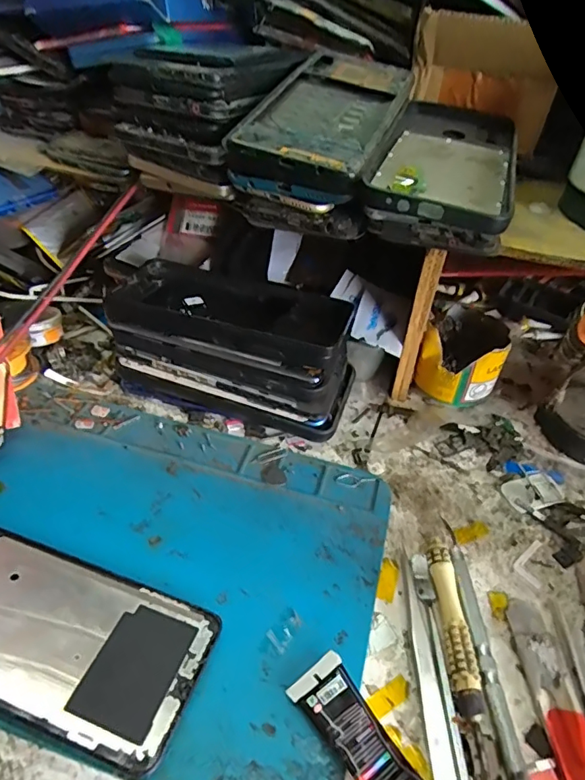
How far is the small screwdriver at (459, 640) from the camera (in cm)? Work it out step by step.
Edge pixels: (436, 540), (473, 719)
Physical size across the view ~ 9.7 cm
Apparent size = sqrt((473 - 436)**2 + (719 - 540)**2) = 183 px
Focal length ~ 500 px
Distance from the camera = focal length * physical size / apparent size = 500 * 9.7 / 183 = 26.5 cm
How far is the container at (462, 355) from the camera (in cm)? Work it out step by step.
Edge pixels: (479, 309), (443, 404)
Physical size across the view ~ 8.1 cm
Apparent size = sqrt((479 - 443)**2 + (404 - 309)**2) = 102 px
Distance from the camera = focal length * physical size / apparent size = 500 * 8.1 / 102 = 39.7 cm
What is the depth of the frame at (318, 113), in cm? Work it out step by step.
Edge pixels: (227, 162), (412, 74)
Physical size across the view ~ 12.1 cm
Apparent size = sqrt((412 - 227)**2 + (162 - 74)**2) = 205 px
Distance from the camera = focal length * physical size / apparent size = 500 * 12.1 / 205 = 29.5 cm
